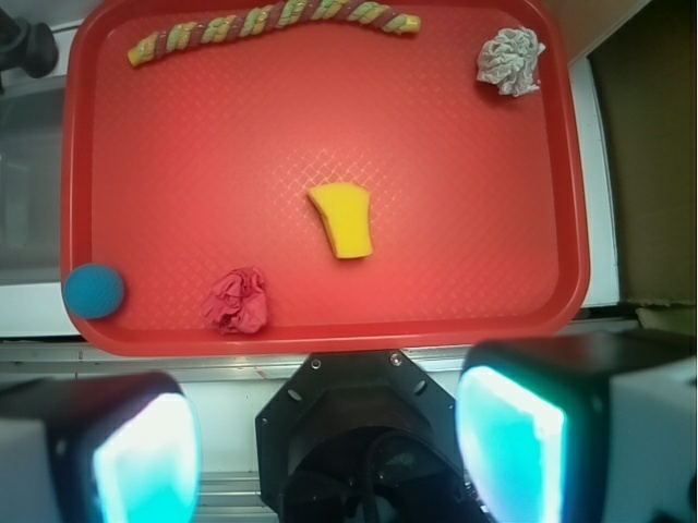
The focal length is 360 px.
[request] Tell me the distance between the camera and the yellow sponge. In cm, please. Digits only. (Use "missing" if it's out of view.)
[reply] 27.2
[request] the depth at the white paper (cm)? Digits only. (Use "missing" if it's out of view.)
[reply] 25.5
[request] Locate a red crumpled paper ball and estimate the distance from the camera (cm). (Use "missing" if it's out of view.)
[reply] (235, 301), 26.2 cm
